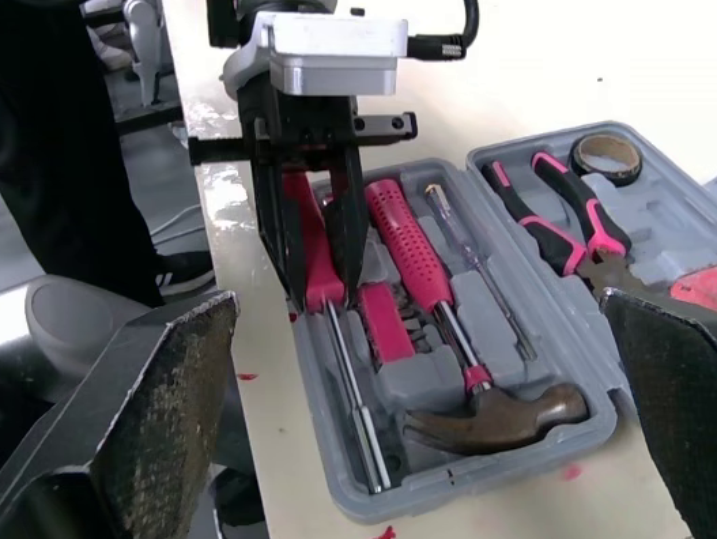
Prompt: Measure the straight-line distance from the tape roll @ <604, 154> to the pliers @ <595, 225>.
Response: 0.078 m

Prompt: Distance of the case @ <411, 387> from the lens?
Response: 0.230 m

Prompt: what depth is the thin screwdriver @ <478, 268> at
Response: 0.280 m

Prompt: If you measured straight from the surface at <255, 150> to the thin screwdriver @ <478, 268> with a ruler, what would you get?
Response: 0.127 m

